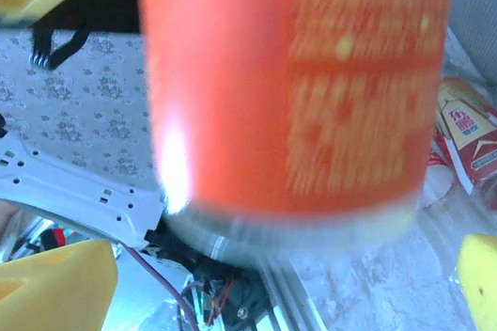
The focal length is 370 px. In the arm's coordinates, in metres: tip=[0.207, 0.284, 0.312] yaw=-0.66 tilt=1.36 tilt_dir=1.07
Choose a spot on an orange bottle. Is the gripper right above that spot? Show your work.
Orange bottle: pixel (295, 5)
Where the gripper would land: below the image
Offset right in the image: about 0.042 m
Offset up in the image: about -0.005 m (as if seen from straight overhead; perspective puts the point's pixel above the landing spot)
Image right, in the arm's axes = (cos(yaw), sin(yaw)) = (cos(-0.66), sin(-0.66)) = (0.790, -0.613)
Image up, in the arm's axes = (-sin(yaw), cos(yaw)) = (0.613, 0.790)
Move = offset right * image right + offset up * image up = 0.042 * (0.790, -0.613) + (-0.005) * (0.613, 0.790) = (0.030, -0.030) m
Goal = tip + move = (0.207, 0.284) + (0.030, -0.030) = (0.237, 0.254) m
Distance to move = sqrt(0.030^2 + (-0.030)^2) = 0.042 m
Lined up (within 0.02 m)? 0.042 >= 0.02, so no
